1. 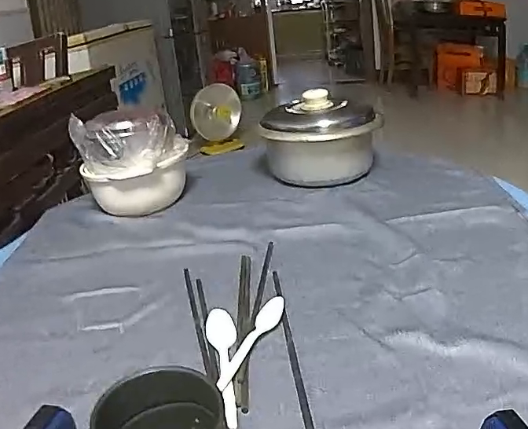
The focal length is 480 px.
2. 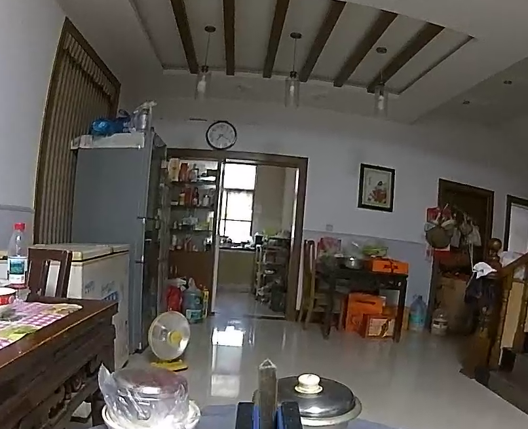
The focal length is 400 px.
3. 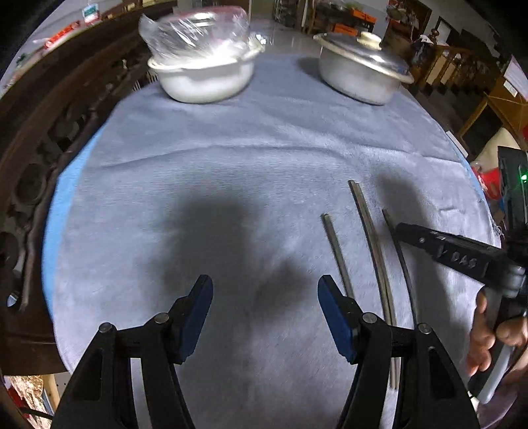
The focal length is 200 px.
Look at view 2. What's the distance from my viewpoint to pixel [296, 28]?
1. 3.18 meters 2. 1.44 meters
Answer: 1
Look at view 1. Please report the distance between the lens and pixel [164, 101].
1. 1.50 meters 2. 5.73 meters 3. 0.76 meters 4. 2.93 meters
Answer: 4
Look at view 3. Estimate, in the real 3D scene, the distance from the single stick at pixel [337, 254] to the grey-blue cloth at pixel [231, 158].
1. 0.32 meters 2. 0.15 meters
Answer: 2
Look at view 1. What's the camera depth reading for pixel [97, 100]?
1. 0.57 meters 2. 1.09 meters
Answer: 2
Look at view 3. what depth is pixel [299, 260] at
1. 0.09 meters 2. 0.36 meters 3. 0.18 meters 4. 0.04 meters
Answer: 3
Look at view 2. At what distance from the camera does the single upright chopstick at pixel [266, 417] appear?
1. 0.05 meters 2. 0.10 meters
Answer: 2
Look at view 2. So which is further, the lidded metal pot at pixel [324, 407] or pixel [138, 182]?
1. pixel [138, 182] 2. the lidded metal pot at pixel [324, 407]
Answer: 1
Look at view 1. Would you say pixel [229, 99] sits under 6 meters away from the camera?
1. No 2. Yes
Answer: 2
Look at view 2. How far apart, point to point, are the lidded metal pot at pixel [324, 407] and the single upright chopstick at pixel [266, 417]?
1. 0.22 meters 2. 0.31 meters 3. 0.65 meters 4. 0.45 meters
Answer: 3
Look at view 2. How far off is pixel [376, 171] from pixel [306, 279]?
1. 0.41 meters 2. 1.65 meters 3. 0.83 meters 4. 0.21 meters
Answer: 2
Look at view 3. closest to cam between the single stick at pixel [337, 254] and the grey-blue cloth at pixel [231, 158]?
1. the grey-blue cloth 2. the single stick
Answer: 2
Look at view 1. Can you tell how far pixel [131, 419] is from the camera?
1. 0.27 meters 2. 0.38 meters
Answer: 1
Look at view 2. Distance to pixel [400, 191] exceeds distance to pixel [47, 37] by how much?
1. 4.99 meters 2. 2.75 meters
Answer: 2
